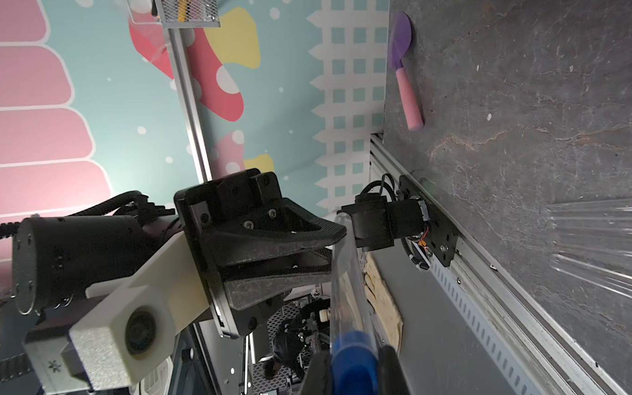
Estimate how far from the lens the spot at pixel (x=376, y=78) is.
Estimated at 73.5 cm.
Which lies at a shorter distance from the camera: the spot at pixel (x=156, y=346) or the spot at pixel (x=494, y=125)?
Pretty sure it's the spot at pixel (x=156, y=346).
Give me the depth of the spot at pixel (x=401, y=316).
That's 72.3 cm.
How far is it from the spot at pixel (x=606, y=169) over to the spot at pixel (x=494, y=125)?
Approximately 13.6 cm.
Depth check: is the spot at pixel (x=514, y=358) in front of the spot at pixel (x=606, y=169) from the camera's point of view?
No.
